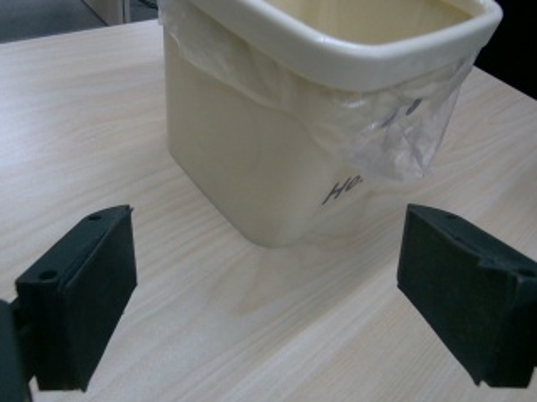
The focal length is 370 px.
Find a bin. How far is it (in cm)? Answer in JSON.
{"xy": [305, 118], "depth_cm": 16.6}
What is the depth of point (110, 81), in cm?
35.2
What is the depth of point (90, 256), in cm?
7.3
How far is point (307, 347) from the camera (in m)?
0.217
